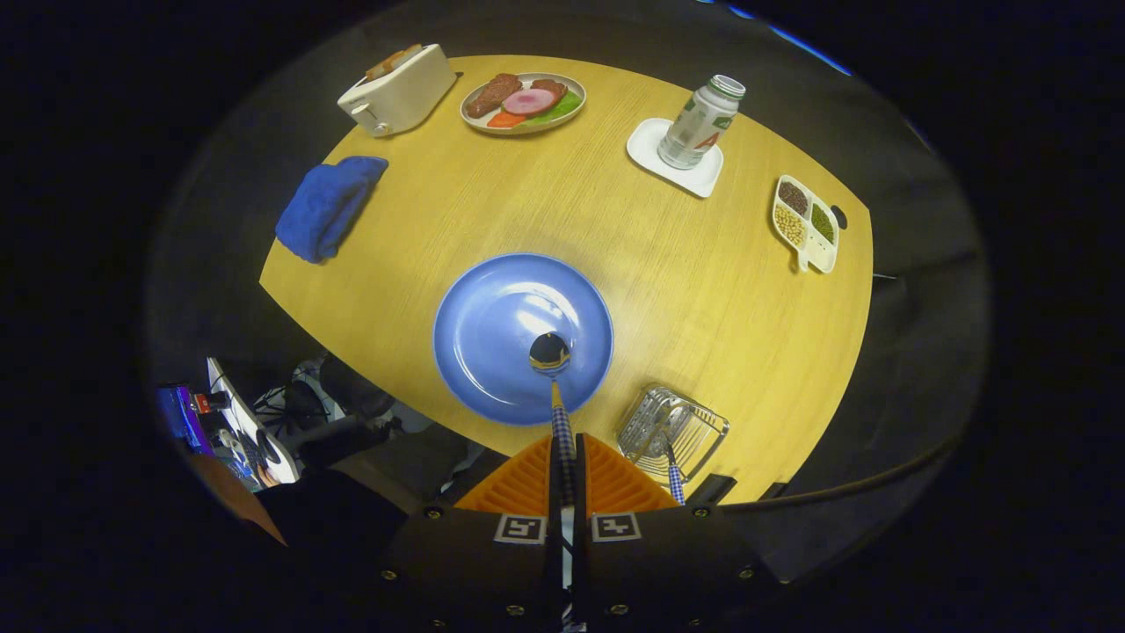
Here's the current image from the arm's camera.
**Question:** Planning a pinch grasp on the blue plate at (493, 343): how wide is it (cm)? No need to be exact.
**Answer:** 21 cm

